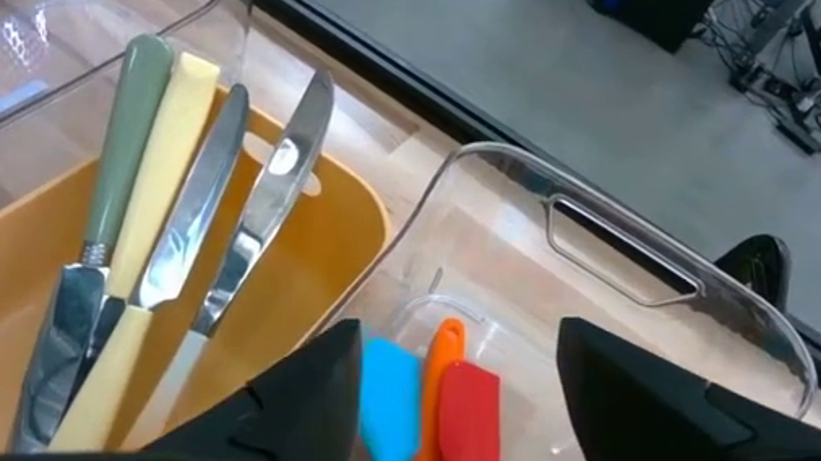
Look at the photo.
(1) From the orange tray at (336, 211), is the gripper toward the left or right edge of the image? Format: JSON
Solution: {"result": "right"}
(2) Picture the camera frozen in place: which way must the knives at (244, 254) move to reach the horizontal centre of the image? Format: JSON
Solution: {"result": "right"}
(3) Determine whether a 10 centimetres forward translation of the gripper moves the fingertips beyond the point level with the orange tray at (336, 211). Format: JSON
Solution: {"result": false}
